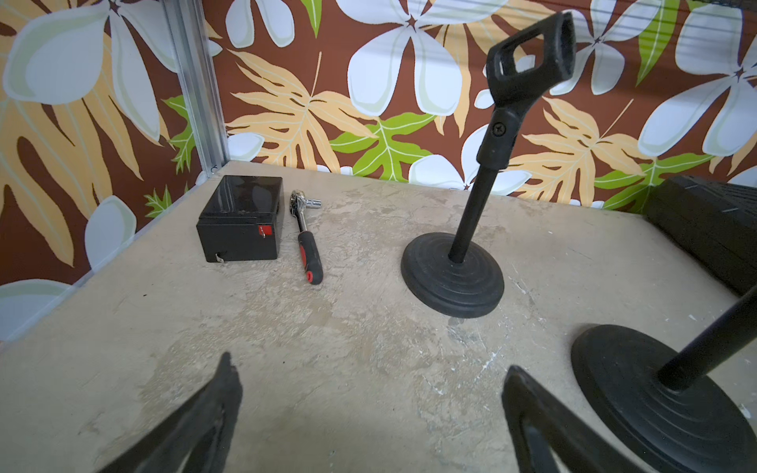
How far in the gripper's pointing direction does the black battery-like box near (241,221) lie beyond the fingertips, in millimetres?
Estimated 175 mm.
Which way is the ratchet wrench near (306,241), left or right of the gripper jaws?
My answer: left.
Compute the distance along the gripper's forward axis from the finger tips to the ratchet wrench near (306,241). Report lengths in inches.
The ratchet wrench near (306,241) is 7.6 in ahead.
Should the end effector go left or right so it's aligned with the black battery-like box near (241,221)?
Going by the photo, left.
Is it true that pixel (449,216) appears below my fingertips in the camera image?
No.
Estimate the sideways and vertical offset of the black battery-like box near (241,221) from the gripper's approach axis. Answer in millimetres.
You'd move 132 mm to the left and 21 mm down.
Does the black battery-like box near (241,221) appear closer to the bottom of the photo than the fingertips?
No.
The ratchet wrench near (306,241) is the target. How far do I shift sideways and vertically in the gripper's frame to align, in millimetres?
Aligning the claw with the ratchet wrench near (306,241) in the gripper's frame takes 76 mm to the left and 52 mm down.
